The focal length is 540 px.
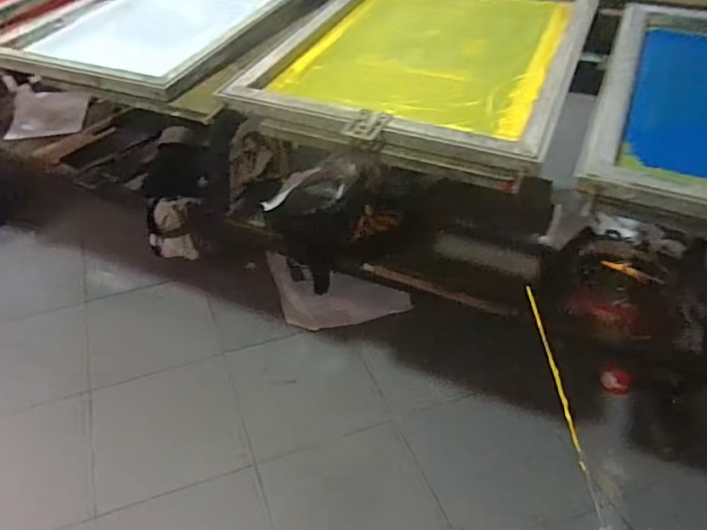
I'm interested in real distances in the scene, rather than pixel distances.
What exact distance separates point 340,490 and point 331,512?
0.201ft

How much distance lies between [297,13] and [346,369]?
0.961m

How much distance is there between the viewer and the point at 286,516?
4.360 feet

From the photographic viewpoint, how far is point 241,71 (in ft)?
3.289

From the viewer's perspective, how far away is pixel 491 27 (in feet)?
3.631

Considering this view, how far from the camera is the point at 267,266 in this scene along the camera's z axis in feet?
6.270

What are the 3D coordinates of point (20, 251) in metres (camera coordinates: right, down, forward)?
(-1.215, -0.050, 1.918)

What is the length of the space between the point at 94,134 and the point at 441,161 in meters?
1.569

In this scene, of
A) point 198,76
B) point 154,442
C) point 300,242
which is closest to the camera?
point 198,76

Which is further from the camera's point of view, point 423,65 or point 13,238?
point 13,238

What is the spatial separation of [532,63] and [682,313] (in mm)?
1025

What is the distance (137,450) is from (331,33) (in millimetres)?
1186

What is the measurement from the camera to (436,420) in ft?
4.870

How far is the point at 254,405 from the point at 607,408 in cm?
101.2

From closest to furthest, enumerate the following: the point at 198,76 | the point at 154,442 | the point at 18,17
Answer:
the point at 198,76
the point at 18,17
the point at 154,442

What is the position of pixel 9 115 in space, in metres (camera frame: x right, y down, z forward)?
(-1.510, -0.657, 2.318)

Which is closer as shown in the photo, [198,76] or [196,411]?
[198,76]

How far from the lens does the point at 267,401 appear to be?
62.41 inches

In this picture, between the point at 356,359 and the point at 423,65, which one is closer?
the point at 423,65

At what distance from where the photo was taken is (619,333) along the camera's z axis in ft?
4.840

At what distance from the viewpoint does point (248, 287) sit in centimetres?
195.0

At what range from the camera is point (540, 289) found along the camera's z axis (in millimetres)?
1657

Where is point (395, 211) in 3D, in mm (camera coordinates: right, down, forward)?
(128, -168, 1720)
